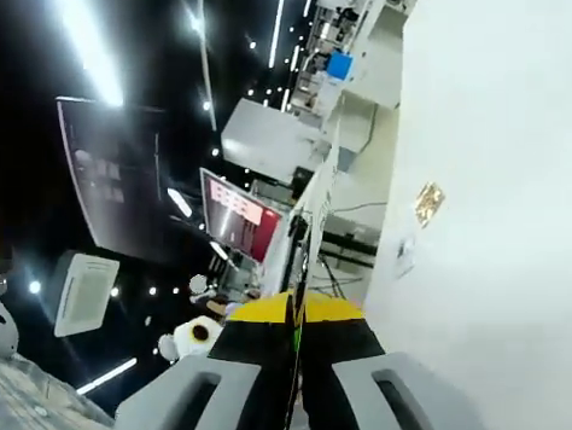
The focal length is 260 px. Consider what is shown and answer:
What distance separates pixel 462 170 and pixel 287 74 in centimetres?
601.5

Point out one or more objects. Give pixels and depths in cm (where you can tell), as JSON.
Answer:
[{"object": "small gold packet", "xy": [429, 203], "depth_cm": 35.9}, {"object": "small clear packet", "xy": [403, 251]}, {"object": "thin green-edged sheet", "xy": [296, 350]}]

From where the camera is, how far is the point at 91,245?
2.07 meters

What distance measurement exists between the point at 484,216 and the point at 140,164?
2.256ft

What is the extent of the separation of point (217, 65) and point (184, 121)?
3.525 ft

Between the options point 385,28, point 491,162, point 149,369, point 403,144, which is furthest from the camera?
point 149,369

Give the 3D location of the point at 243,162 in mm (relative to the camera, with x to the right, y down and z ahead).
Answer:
(-905, -1091, 5241)

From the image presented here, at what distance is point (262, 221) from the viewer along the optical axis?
0.63 meters

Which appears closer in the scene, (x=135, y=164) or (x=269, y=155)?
(x=135, y=164)

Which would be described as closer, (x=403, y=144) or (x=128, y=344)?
(x=403, y=144)

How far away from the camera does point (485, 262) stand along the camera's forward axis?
0.20 meters

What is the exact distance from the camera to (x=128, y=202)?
0.65 metres

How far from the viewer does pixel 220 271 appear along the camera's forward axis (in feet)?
16.53

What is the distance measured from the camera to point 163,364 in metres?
4.14

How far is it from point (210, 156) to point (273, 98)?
77.62 inches

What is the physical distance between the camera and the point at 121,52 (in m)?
1.70

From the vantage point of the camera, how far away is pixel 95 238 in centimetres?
77.8

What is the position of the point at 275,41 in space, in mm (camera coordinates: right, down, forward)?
(-255, -3697, 4585)
